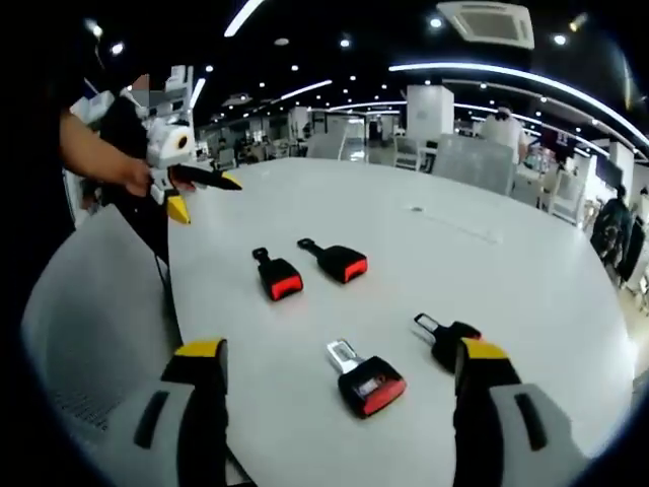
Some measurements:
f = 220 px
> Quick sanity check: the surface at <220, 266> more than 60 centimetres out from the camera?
No.
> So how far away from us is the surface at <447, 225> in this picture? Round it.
48 centimetres.
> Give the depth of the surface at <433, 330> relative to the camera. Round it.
22 centimetres.
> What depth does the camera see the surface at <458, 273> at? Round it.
32 centimetres.
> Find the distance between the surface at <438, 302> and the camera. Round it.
27 centimetres.
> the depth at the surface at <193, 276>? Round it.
34 centimetres.
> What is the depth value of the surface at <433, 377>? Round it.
18 centimetres.
